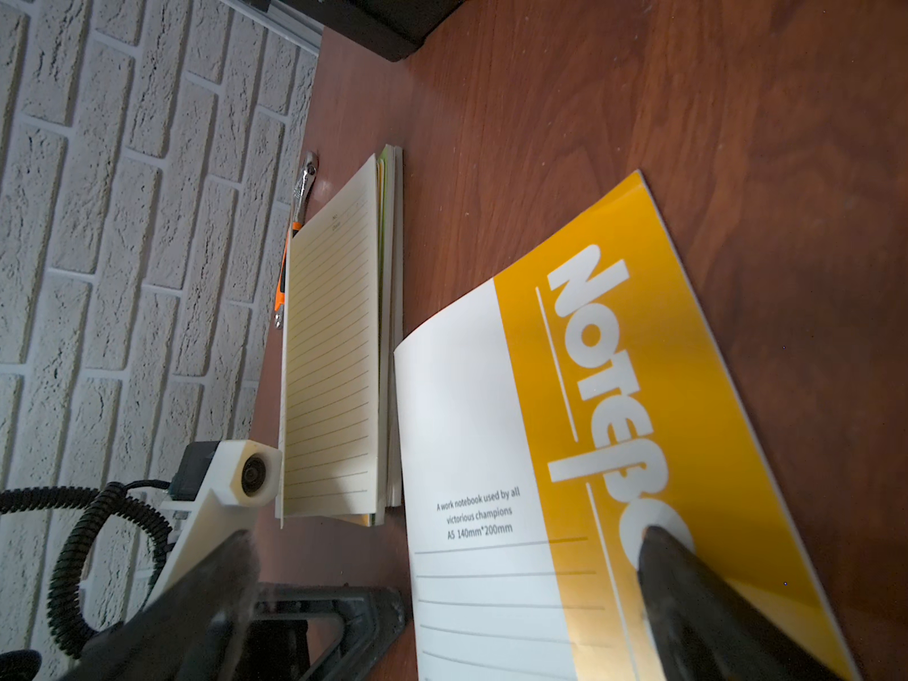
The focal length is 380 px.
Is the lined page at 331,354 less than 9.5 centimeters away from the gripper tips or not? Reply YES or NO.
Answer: NO
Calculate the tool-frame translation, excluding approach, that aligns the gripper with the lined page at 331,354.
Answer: 7.7 centimeters left / 3.1 centimeters down
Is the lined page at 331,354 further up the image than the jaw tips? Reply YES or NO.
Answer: YES
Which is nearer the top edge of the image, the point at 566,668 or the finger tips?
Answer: the finger tips
